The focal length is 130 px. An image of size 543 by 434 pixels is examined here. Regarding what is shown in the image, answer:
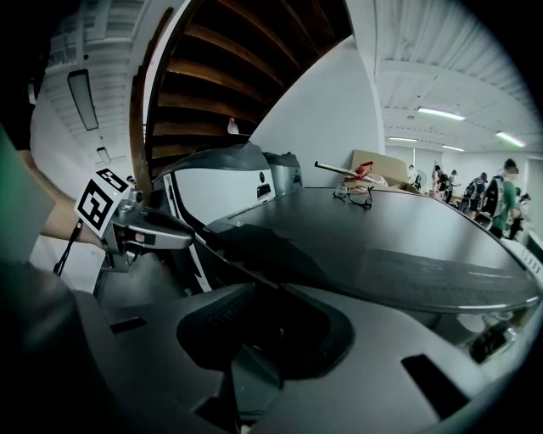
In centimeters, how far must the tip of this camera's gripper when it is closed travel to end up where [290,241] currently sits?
5.5

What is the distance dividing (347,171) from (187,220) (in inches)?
38.46

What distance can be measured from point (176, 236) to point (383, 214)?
336 millimetres

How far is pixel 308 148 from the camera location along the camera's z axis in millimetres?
1310

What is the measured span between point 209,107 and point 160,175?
88.9 cm

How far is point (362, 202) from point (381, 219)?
0.500ft

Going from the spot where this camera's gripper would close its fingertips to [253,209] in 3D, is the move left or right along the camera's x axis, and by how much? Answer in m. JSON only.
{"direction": "left", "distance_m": 0.029}

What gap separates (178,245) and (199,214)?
32.8 cm

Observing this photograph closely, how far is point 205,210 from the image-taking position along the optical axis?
0.47 meters

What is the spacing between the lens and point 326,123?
1.10 metres

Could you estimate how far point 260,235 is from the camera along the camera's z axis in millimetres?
157

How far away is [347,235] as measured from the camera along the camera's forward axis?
0.14 m

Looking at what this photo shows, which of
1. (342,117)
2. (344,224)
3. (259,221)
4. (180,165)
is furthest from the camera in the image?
(342,117)

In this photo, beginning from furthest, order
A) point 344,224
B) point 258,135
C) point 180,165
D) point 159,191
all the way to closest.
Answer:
1. point 258,135
2. point 159,191
3. point 180,165
4. point 344,224

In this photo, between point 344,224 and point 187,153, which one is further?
point 187,153

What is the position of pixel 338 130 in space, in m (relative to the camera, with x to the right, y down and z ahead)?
(0.713, -0.926, 1.073)

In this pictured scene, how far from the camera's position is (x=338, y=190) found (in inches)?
14.96

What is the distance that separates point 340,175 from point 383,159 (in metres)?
0.47

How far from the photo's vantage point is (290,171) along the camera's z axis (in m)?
1.09

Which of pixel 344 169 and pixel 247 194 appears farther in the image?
pixel 344 169

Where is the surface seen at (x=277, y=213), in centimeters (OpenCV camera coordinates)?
(1.2, -1.1, 22.9)

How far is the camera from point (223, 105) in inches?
38.70

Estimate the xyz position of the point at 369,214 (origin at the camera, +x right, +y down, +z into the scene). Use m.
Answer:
(0.154, -0.007, 0.170)

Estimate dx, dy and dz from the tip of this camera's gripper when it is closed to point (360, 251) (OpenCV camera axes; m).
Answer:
(0.101, -0.020, 0.009)

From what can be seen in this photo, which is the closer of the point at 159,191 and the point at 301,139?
the point at 159,191

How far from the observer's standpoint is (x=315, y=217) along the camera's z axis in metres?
0.19
